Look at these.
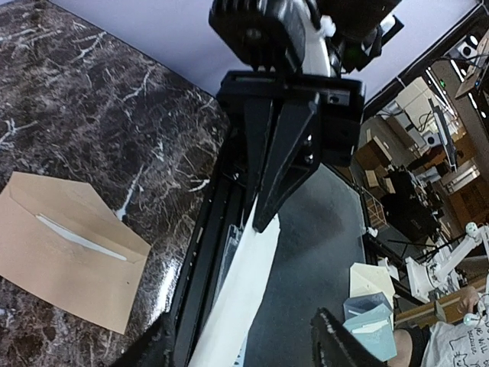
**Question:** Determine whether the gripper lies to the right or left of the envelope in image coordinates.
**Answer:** Right.

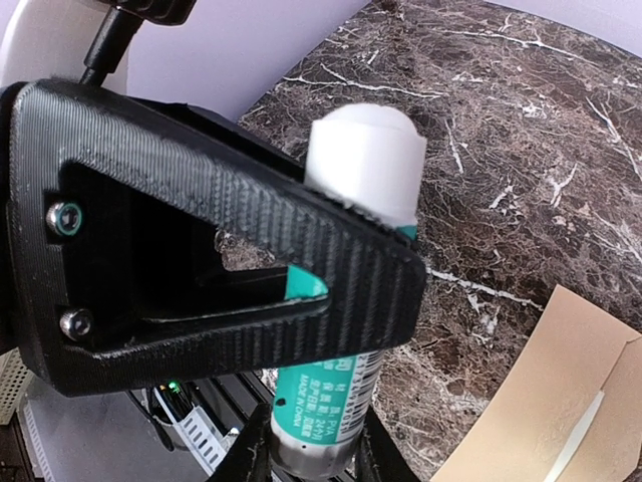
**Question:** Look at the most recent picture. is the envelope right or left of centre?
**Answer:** Right.

